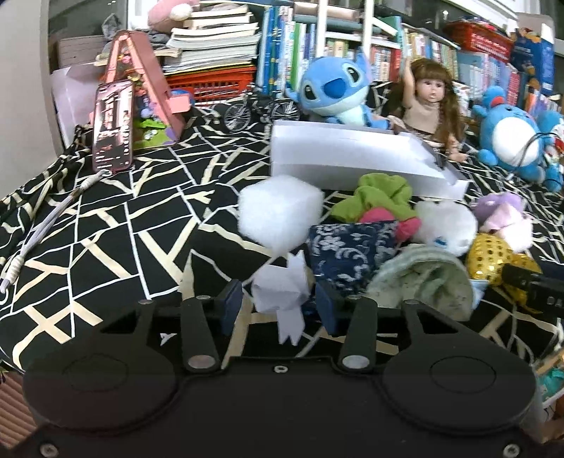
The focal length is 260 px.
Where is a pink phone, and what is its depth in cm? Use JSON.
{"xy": [112, 153], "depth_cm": 37.9}
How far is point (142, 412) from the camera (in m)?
0.037
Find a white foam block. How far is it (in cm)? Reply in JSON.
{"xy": [279, 209], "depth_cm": 21.7}
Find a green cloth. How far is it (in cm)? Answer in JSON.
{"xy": [379, 190], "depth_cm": 23.5}
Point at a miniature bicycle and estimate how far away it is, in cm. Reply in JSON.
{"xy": [273, 107], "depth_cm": 55.1}
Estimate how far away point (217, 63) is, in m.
0.482
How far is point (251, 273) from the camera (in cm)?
21.7
